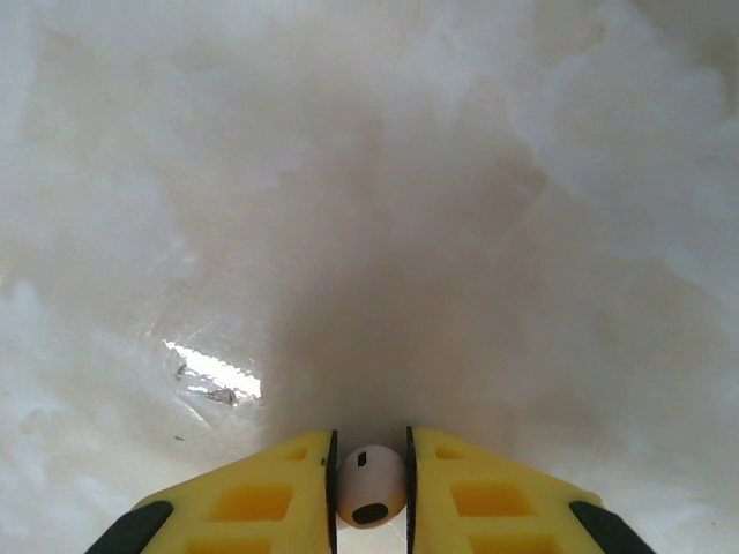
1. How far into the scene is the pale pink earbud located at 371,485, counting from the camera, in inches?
Depth: 3.3 in.
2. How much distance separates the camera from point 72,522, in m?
Approximately 0.101 m.
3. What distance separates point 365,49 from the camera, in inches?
Close to 3.1 in.
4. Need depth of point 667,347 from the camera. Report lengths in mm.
I'd say 88 mm.
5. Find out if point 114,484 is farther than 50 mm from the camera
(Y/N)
Y.
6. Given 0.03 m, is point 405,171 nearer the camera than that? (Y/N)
N.
